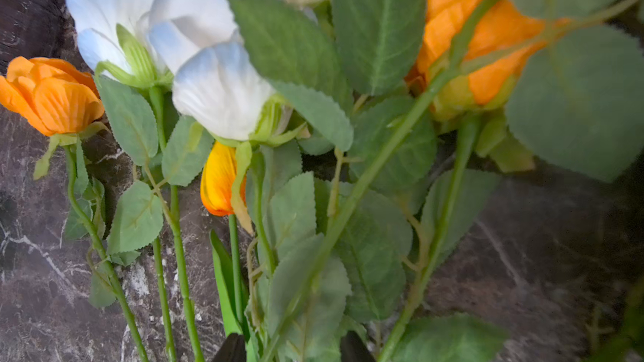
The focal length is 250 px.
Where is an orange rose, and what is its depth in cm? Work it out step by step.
Position in the image: (44, 91)
Opposite edges: (27, 120), (68, 63)
Size in pixels = √((68 - 27)² + (120 - 63)²) = 70 px
True size ≈ 5.6 cm
Depth = focal length × true size / size in pixels = 250 × 5.6 / 70 = 20.0 cm
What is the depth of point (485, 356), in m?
0.112
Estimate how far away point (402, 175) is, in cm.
10.6
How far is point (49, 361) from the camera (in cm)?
26.8
